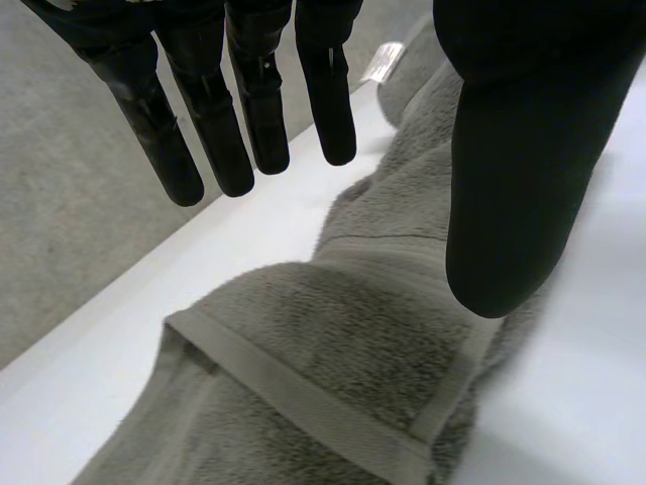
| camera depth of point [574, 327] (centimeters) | 22.0 |
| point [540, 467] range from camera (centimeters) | 17.6 |
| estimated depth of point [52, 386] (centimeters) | 47.5 |
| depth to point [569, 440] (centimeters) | 17.9 |
